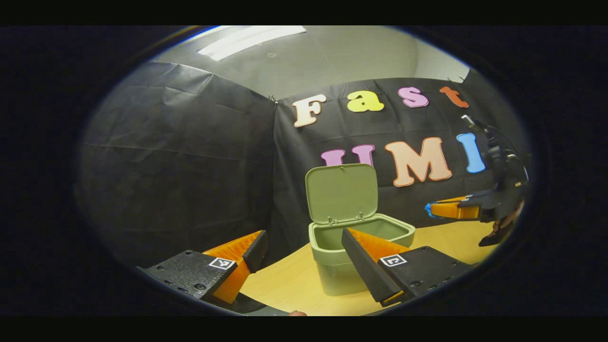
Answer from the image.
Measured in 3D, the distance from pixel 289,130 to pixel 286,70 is 90.2 centimeters.
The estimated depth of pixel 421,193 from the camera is 61.4 centimeters.
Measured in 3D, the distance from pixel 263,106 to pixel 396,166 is 108.2 centimeters.
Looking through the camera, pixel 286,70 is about 123.8 centimeters away.
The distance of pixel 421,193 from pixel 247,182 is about 94.9 centimeters.
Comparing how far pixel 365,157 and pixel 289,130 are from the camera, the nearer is pixel 365,157.
